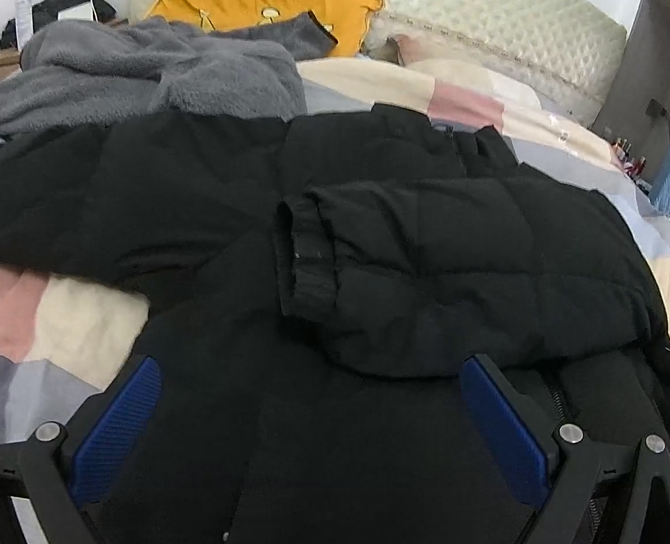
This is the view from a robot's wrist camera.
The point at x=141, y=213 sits 24 centimeters from the camera.
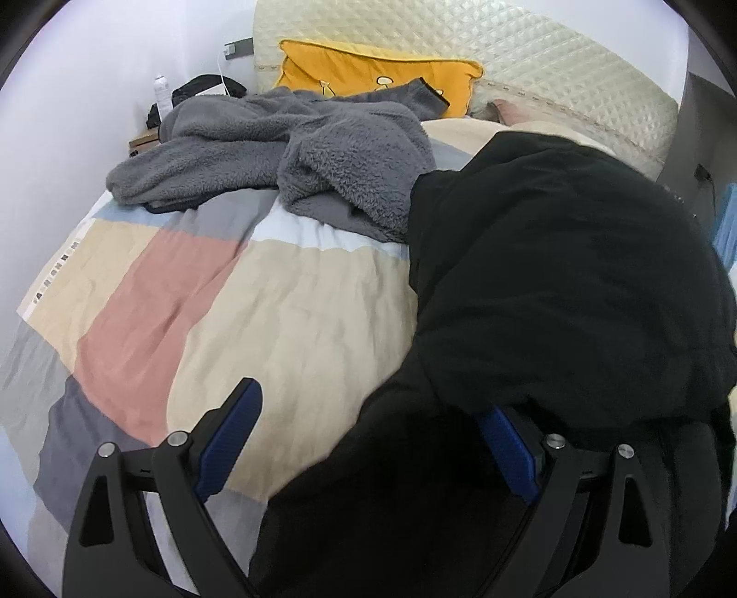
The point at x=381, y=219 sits 28 centimeters from the camera.
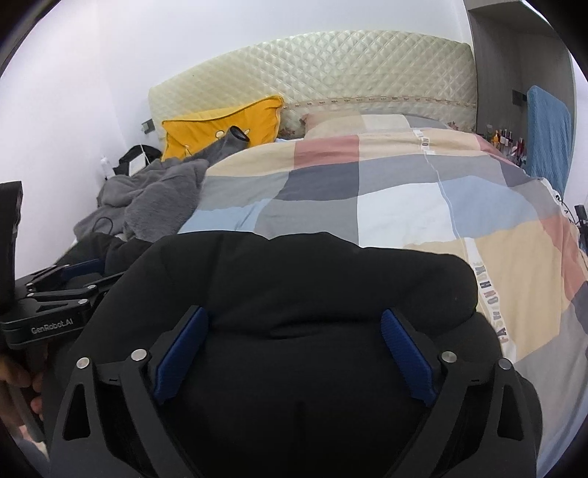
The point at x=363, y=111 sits 80 centimeters from the camera.
